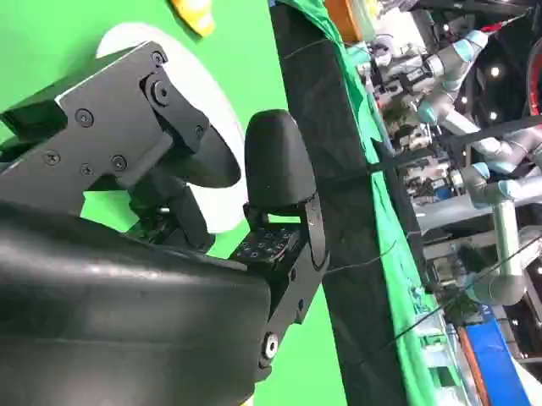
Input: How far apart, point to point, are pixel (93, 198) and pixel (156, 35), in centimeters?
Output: My estimate is 19.8 centimeters.
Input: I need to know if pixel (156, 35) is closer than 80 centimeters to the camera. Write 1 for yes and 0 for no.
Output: 1
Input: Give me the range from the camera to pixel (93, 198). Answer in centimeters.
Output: Its depth is about 24.2 centimeters.
